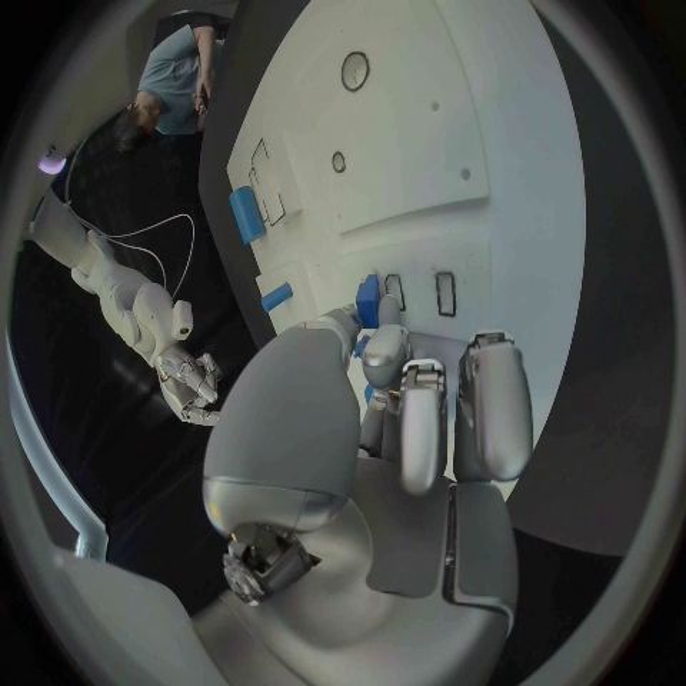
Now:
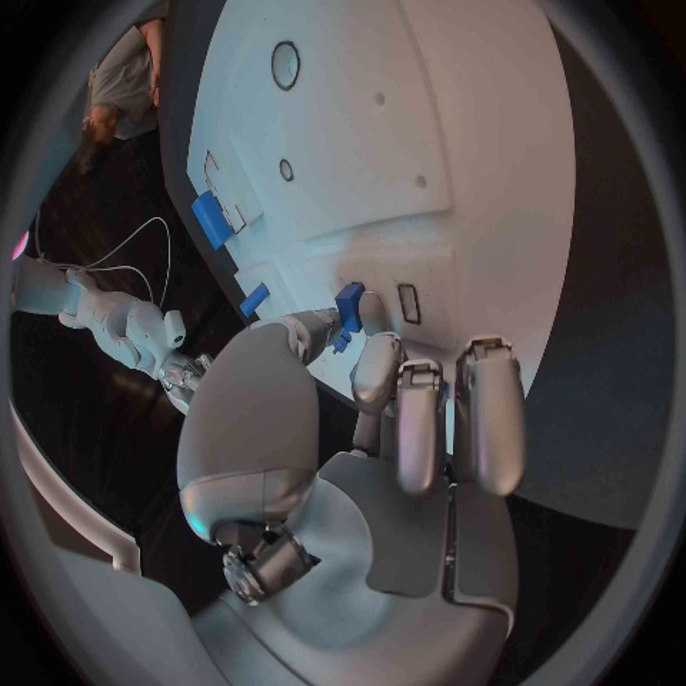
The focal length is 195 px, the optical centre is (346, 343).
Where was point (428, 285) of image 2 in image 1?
[466, 271]
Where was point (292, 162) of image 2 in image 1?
[346, 155]
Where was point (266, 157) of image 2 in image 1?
[320, 150]
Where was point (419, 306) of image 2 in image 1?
[456, 296]
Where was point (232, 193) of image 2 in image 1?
[276, 182]
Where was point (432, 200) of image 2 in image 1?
[473, 190]
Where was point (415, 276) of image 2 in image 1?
[453, 263]
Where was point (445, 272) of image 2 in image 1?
[482, 257]
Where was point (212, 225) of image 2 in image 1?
[245, 218]
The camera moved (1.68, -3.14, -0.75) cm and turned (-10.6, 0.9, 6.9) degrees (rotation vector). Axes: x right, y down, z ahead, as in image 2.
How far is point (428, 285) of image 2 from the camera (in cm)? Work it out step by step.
Same point in image 1: (466, 271)
Lens distortion: too large to triangulate
Estimated depth ~ 9.3 cm
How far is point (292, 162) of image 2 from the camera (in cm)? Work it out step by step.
Same point in image 1: (346, 155)
Lens distortion: too large to triangulate
Estimated depth ~ 9.2 cm
